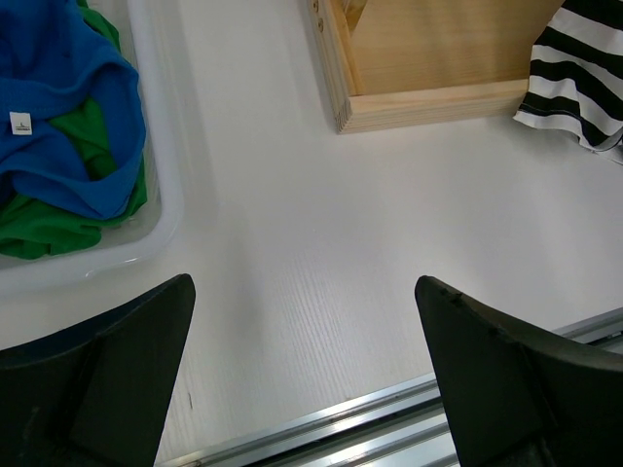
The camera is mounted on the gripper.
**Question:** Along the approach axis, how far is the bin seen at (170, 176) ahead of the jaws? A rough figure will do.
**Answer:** 113mm

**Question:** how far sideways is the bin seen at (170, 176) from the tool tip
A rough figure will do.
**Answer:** Left: 94mm

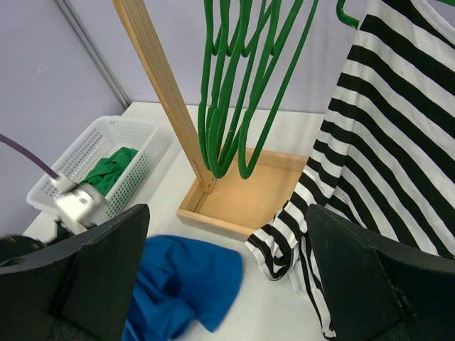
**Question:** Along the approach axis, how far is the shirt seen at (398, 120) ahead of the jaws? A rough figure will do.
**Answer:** 214mm

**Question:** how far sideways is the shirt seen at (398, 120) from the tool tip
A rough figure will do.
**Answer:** Right: 231mm

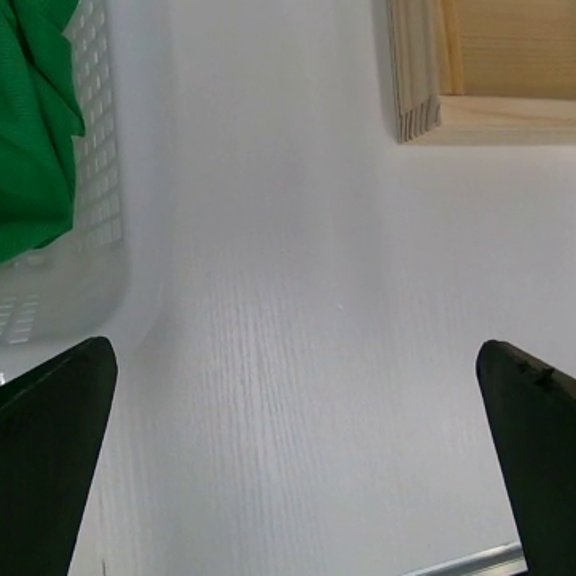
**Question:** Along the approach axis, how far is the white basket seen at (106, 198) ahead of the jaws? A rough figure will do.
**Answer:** 101mm

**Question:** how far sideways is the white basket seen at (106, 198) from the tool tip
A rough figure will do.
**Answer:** Left: 80mm

